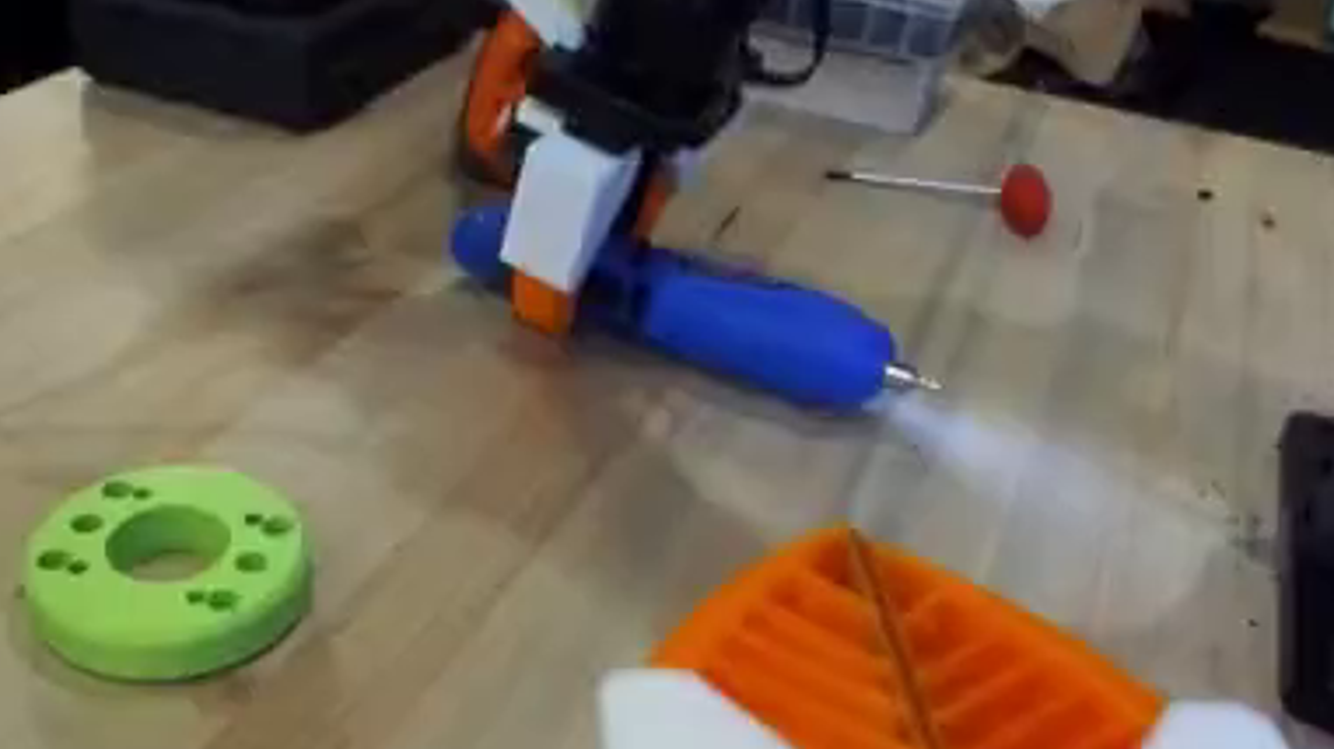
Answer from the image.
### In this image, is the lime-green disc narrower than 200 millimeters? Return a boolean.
true

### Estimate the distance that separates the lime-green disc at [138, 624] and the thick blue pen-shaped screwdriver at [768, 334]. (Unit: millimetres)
approximately 276 millimeters

